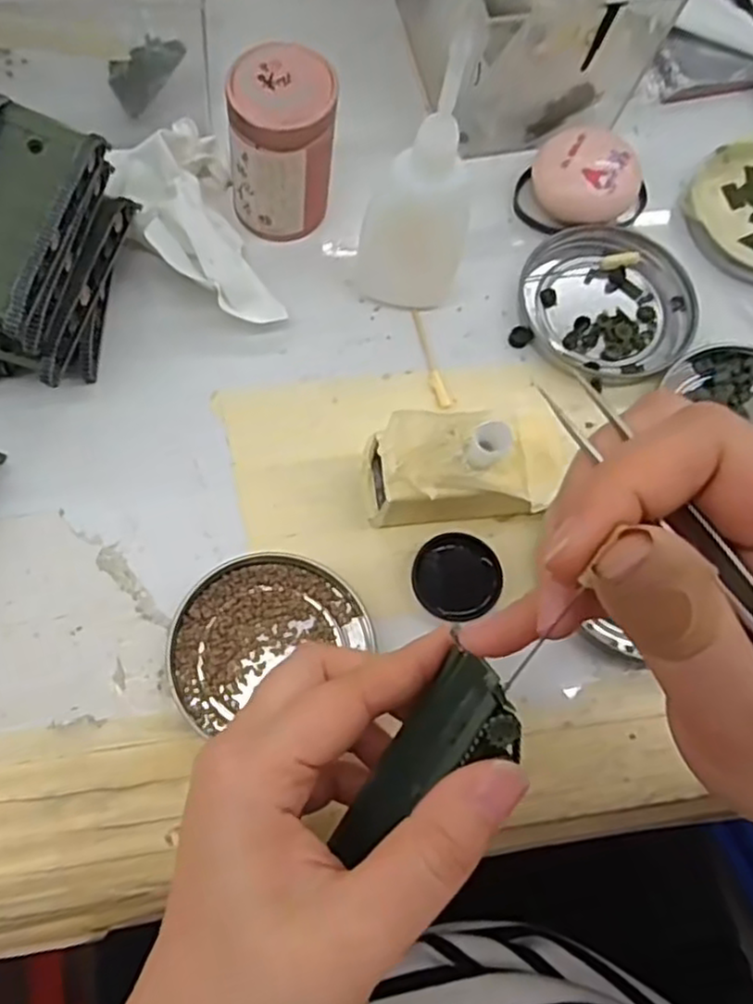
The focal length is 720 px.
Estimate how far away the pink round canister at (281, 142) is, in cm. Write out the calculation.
Edge pixels: (281, 42), (281, 242)
Physical size ≈ 8.8 cm
Size in the image = 242 - 42 = 200 px
Distance from the camera = focal length × physical size / size in the image = 720 × 8.8 / 200 = 31.7 cm
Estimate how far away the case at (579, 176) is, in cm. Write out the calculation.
Edge pixels: (531, 177), (642, 177)
Physical size ≈ 5.3 cm
Size in the image = 642 - 531 = 111 px
Distance from the camera = focal length × physical size / size in the image = 720 × 5.3 / 111 = 34.4 cm
